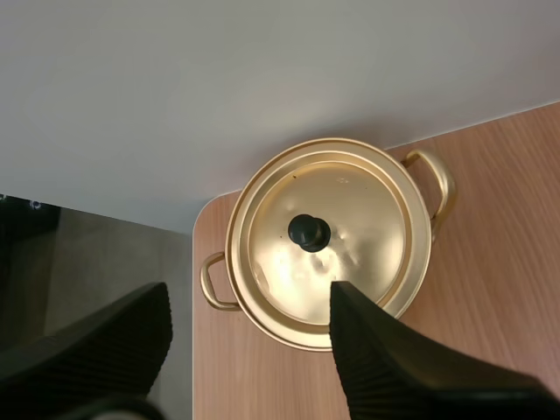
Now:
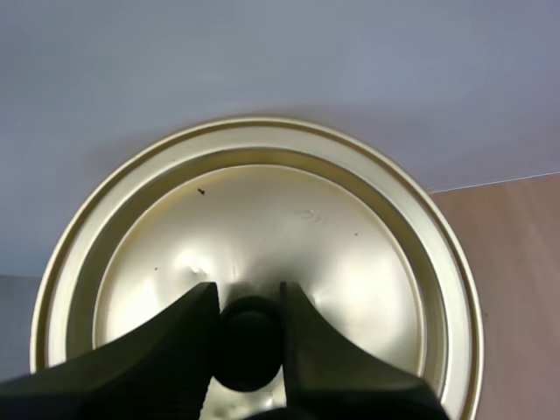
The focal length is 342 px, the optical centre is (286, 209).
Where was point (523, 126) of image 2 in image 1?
out of view
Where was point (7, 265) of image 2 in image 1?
[156, 208]
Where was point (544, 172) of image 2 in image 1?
out of view
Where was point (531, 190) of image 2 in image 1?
out of view
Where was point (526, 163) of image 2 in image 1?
out of view
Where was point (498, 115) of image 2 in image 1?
out of view
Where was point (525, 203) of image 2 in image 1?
out of view
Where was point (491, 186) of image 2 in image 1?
out of view
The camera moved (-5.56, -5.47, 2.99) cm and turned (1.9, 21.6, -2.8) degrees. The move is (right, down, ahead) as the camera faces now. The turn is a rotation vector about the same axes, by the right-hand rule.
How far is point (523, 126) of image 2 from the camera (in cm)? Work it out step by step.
Same point in image 1: out of view, so can't triangulate
Estimated depth ≈ 21.6 cm
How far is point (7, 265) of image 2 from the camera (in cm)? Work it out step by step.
Same point in image 1: (156, 208)
Lens distortion: small
Without the rotation = (156, 208) rotated by (-1.9, -21.6, 2.8) degrees = (-26, 209)
Parallax in y = 209 − 265 = -56 px
Pixels from centre = 209 − 209 = 0 px
Depth = (focal length × move down − pixels from centre × move ahead) ÷ parallax = (342 × (-5.47) − 0 × 2.99) ÷ (-56) = (-1870.74 − 0) ÷ (-56) = -1870.74 ÷ (-56) = 33.4 cm
